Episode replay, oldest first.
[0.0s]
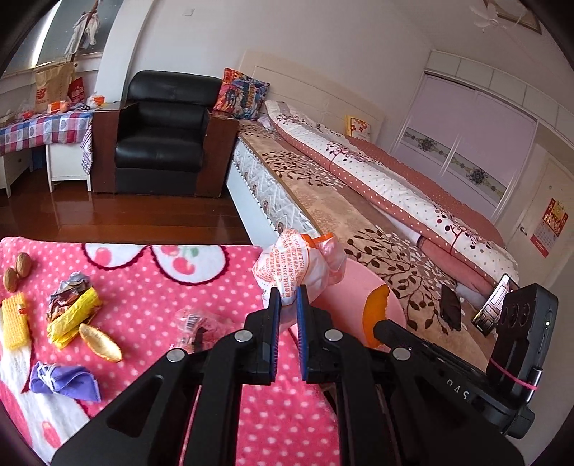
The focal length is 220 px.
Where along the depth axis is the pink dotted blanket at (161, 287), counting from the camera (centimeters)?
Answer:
26.0 centimetres.
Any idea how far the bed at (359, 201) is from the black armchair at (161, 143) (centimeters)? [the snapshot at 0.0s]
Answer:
110.0 centimetres.
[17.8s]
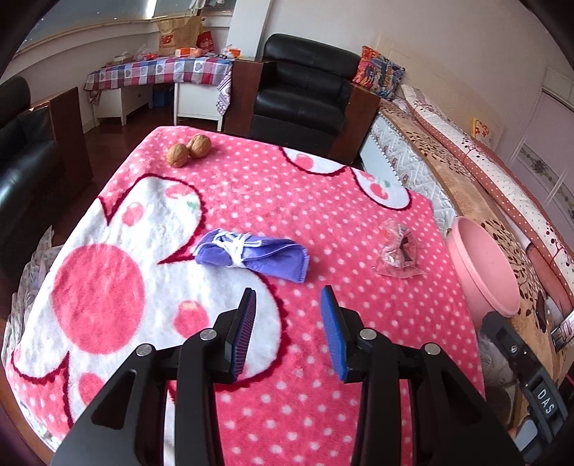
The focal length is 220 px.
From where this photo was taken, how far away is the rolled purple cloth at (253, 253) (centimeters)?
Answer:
18.3 centimetres.
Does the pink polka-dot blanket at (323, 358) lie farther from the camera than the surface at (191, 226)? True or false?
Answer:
False.
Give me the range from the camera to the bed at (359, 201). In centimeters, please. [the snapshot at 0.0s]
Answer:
76.4 centimetres.
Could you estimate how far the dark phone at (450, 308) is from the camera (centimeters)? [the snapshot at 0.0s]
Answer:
40.4 centimetres.
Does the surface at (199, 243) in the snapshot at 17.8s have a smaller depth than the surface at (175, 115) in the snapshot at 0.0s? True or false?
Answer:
True.
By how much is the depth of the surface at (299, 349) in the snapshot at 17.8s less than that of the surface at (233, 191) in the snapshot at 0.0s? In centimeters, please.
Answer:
111.2 centimetres.
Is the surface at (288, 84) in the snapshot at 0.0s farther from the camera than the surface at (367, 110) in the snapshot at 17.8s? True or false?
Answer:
True.
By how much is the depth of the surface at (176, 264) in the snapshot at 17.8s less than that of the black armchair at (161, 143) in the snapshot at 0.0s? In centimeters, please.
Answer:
86.1 centimetres.
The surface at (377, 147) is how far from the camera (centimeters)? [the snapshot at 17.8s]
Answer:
112.8 centimetres.
